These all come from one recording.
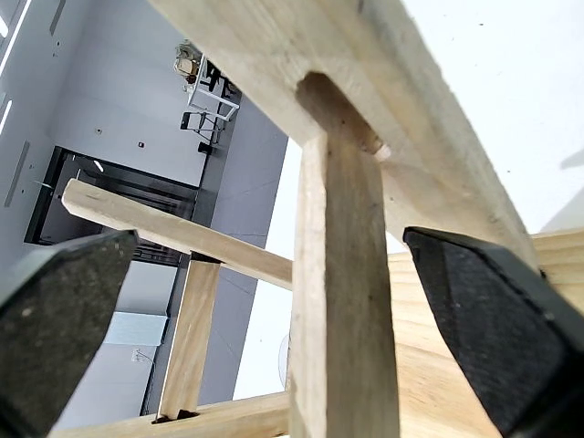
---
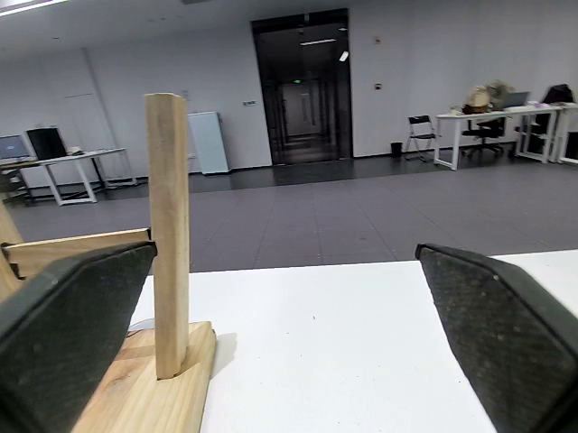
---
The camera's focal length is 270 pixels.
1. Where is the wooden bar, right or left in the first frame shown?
Left.
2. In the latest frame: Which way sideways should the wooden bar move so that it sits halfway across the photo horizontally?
Right.
